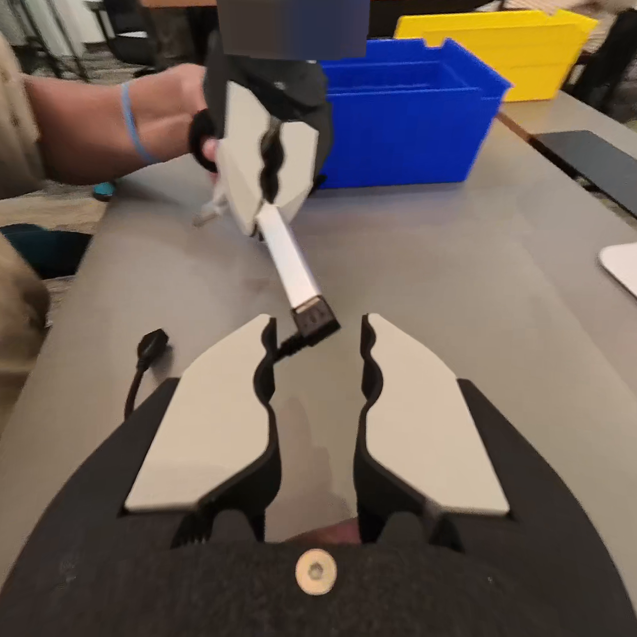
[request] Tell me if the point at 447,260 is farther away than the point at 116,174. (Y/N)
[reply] N
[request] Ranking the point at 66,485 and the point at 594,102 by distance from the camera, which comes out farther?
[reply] point at 594,102
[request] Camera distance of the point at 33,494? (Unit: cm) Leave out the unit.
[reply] 19.4
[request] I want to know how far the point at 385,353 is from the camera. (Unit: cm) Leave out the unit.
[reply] 10.2
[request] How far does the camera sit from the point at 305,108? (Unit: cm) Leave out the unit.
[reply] 24.0
